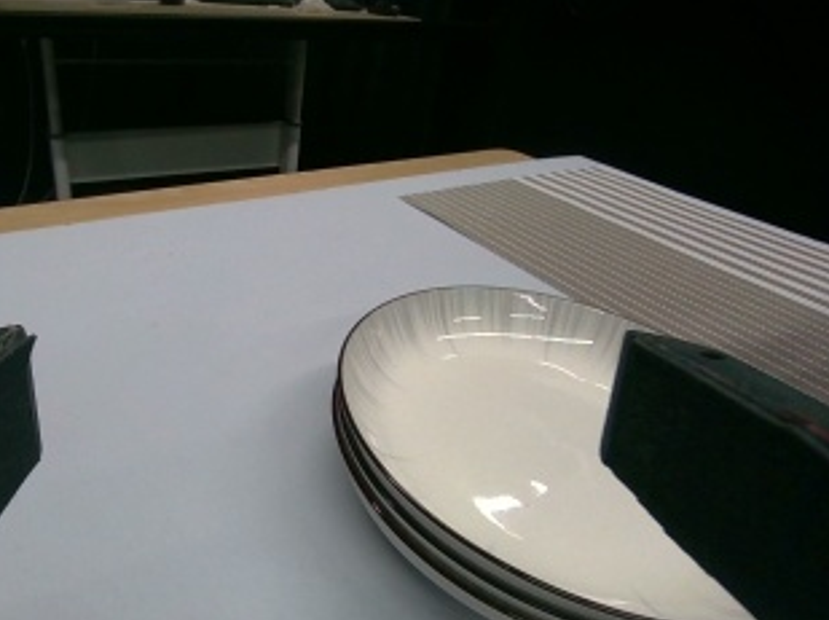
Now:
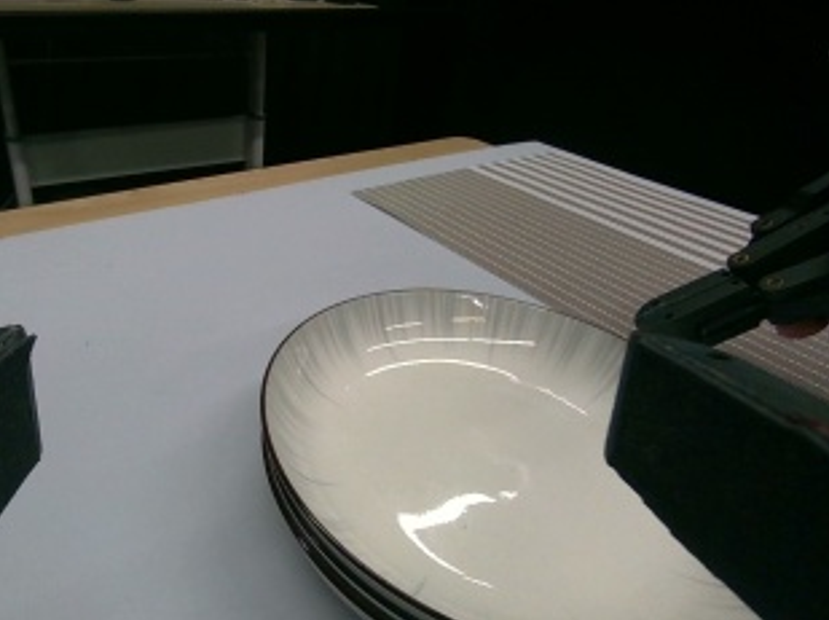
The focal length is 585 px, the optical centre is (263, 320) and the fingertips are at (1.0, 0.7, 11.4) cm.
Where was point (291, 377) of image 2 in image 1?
[361, 360]
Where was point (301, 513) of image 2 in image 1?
[381, 476]
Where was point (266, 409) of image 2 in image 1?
[343, 386]
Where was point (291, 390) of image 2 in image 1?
[361, 372]
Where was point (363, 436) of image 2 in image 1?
[428, 418]
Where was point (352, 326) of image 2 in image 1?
[416, 317]
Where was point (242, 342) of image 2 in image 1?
[303, 329]
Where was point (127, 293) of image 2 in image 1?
[189, 281]
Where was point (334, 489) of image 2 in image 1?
[404, 463]
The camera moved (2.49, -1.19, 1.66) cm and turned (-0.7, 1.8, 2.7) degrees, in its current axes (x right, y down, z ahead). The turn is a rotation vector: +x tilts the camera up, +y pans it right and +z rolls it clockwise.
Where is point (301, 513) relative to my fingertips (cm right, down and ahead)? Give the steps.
Match in image 1: (381, 476)
Lens distortion: small
Corrected for the turn = (381, 476) rotated by (0.7, -1.8, -2.7) degrees = (369, 462)
Parallax in x = 369 - 301 = 68 px
Pixels from centre = 369 - 263 = 106 px
Depth = (focal length · move right - pixels from centre · move ahead) / parallax = (585 · 2.49 - 106 · 1.66) / 68 = (1456.65 - 175.96) / 68 = 1280.69 / 68 = 18.8 cm
Right of the camera = (x - centre x) · depth / focal length = (301 - 263) · 18.8 / 585 = 1.2 cm
Down from the camera = (y - centre y) · depth / focal length = (513 - 320) · 18.8 / 585 = 6.2 cm
Offset = (right, down, depth) - fingertips = (1.2, 6.2, 18.8) - (1.0, 0.7, 11.4) = (0.2, 5.5, 7.4) cm
Between the fingers? no
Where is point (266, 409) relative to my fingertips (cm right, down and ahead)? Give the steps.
Match in image 1: (343, 386)
Lens distortion: small
Corrected for the turn = (343, 386) rotated by (0.7, -1.8, -2.7) degrees = (327, 375)
Parallax in x = 327 - 266 = 61 px
Pixels from centre = 327 - 263 = 64 px
Depth = (focal length · move right - pixels from centre · move ahead) / parallax = (585 · 2.49 - 64 · 1.66) / 61 = (1456.65 - 106.24) / 61 = 1350.41 / 61 = 22.1 cm
Right of the camera = (x - centre x) · depth / focal length = (266 - 263) · 22.1 / 585 = 0.1 cm
Down from the camera = (y - centre y) · depth / focal length = (409 - 320) · 22.1 / 585 = 3.4 cm
Offset = (right, down, depth) - fingertips = (0.1, 3.4, 22.1) - (1.0, 0.7, 11.4) = (-0.9, 2.7, 10.7) cm
Between the fingers? no
